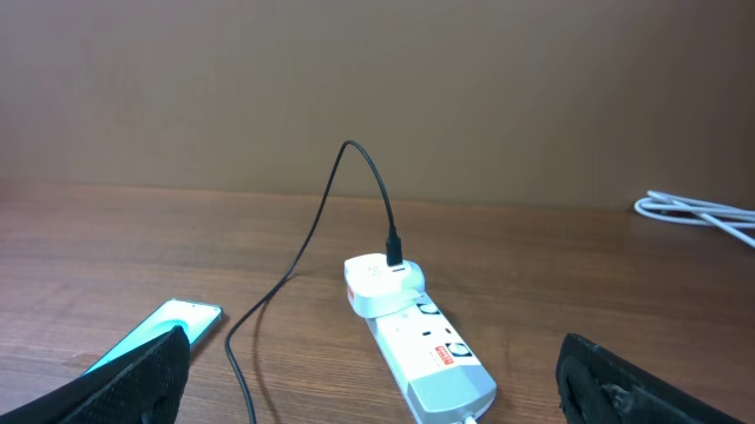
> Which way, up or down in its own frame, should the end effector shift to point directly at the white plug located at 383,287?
down
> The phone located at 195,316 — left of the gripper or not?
yes
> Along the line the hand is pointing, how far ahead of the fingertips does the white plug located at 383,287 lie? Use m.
0.206 m
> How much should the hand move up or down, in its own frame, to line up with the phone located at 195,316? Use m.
down 0.176 m
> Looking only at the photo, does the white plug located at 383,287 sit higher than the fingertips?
yes
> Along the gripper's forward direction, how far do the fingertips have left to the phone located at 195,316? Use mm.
222 mm
